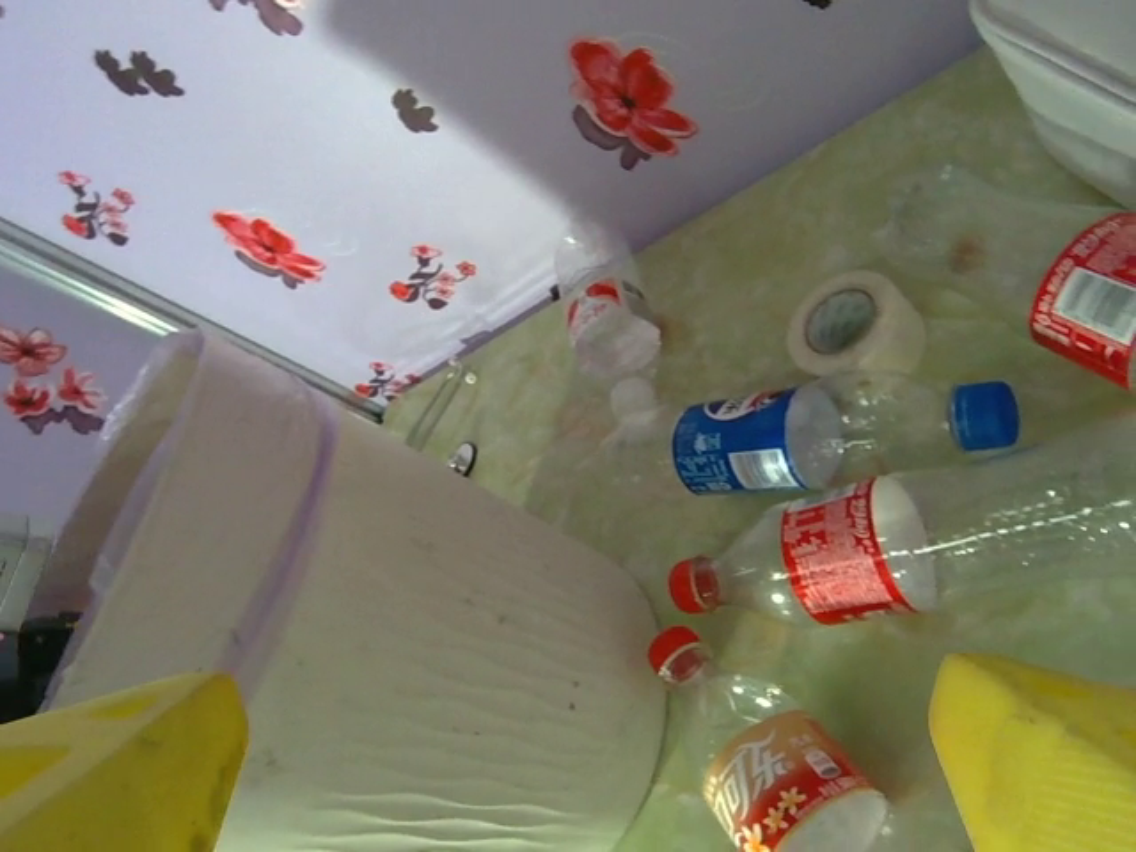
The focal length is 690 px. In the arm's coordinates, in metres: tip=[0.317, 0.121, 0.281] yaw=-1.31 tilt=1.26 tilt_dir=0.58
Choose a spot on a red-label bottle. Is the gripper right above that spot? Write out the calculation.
Red-label bottle: pixel (852, 542)
Going straight down, the gripper lands: below the image
Gap right in the image ≈ -0.037 m
Gap up in the image ≈ 0.120 m
Image right, in the arm's axes = (cos(yaw), sin(yaw)) = (cos(-1.31), sin(-1.31)) = (0.258, -0.966)
Image up, in the arm's axes = (-sin(yaw), cos(yaw)) = (0.966, 0.258)
Move = gap right · image right + gap up · image up = -0.037 · (0.258, -0.966) + 0.120 · (0.966, 0.258) = (0.106, 0.067) m
Goal = tip + move = (0.317, 0.121) + (0.106, 0.067) = (0.423, 0.188) m
Length of the move = √(0.106² + 0.067²) = 0.125 m
Lined up (within 0.02 m)? 0.125 ≥ 0.02, so no
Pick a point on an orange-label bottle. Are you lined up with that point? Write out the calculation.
Orange-label bottle: pixel (781, 788)
Going straight down, the gripper lands: below the image
Gap right in the image ≈ -0.096 m
Gap up in the image ≈ 0.033 m
Image right, in the arm's axes = (cos(yaw), sin(yaw)) = (cos(-1.31), sin(-1.31)) = (0.258, -0.966)
Image up, in the arm's axes = (-sin(yaw), cos(yaw)) = (0.966, 0.258)
Move = gap right · image right + gap up · image up = -0.096 · (0.258, -0.966) + 0.033 · (0.966, 0.258) = (0.007, 0.101) m
Goal = tip + move = (0.317, 0.121) + (0.007, 0.101) = (0.324, 0.222) m
Length of the move = √(0.007² + 0.101²) = 0.101 m
Lined up (within 0.02 m)? 0.101 ≥ 0.02, so no
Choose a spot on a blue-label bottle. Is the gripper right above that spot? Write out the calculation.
Blue-label bottle: pixel (781, 442)
Going straight down, the gripper lands: below the image
Gap right in the image ≈ -0.057 m
Gap up in the image ≈ 0.188 m
Image right, in the arm's axes = (cos(yaw), sin(yaw)) = (cos(-1.31), sin(-1.31)) = (0.258, -0.966)
Image up, in the arm's axes = (-sin(yaw), cos(yaw)) = (0.966, 0.258)
Move = gap right · image right + gap up · image up = -0.057 · (0.258, -0.966) + 0.188 · (0.966, 0.258) = (0.167, 0.104) m
Goal = tip + move = (0.317, 0.121) + (0.167, 0.104) = (0.484, 0.225) m
Length of the move = √(0.167² + 0.104²) = 0.197 m
Lined up (within 0.02 m)? 0.197 ≥ 0.02, so no
